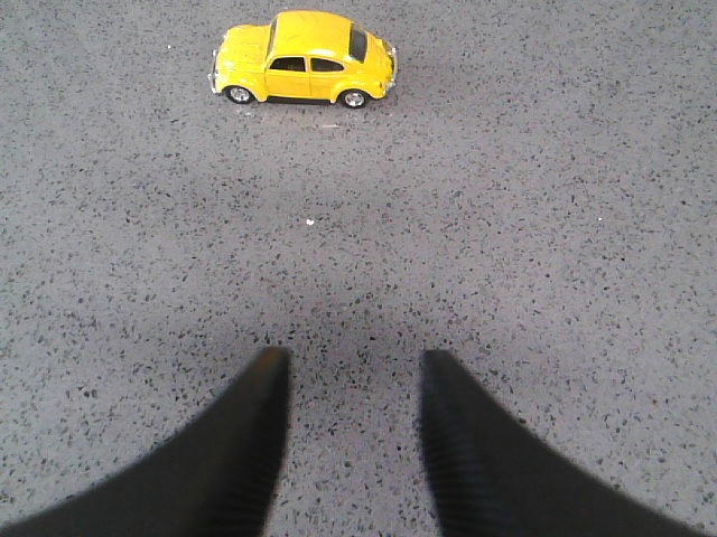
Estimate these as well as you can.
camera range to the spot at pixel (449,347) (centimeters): 26.7
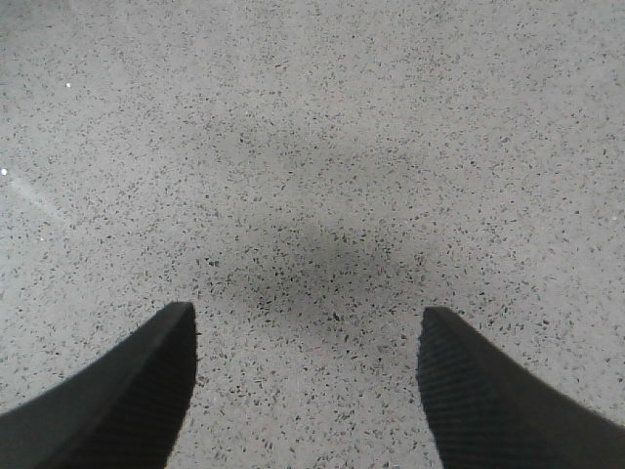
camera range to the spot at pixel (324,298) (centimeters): 29.0
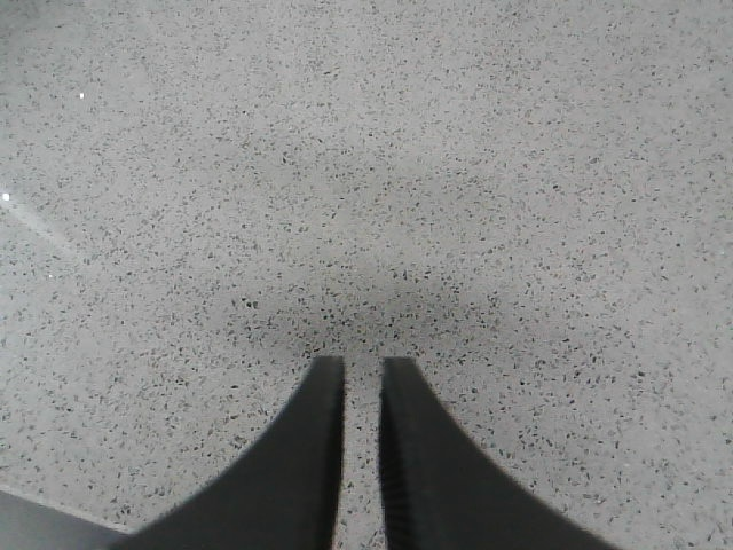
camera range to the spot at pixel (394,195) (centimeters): 32.6
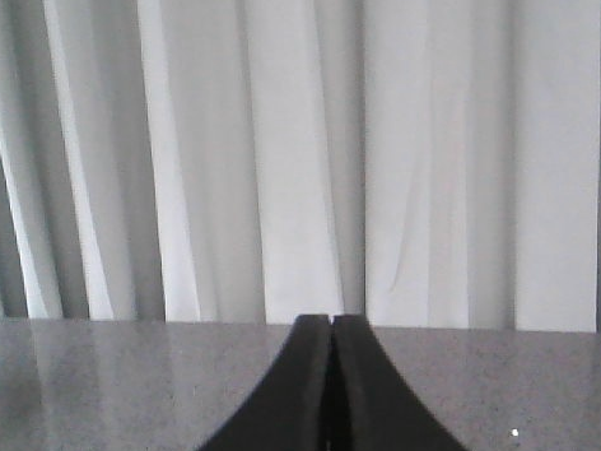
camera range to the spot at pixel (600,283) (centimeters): 75.6
